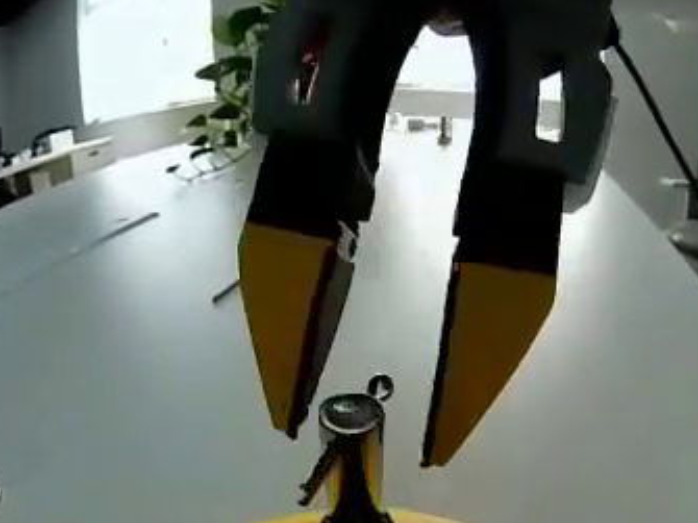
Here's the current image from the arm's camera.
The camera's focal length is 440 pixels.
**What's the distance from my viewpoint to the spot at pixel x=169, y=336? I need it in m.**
0.24 metres

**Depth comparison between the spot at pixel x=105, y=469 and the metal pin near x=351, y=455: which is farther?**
the spot at pixel x=105, y=469

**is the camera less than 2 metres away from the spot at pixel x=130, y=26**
no

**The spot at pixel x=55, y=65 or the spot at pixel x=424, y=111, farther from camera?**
the spot at pixel x=55, y=65

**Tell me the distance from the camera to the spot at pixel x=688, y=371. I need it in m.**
0.18 metres

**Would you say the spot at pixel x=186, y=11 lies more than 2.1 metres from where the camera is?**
yes

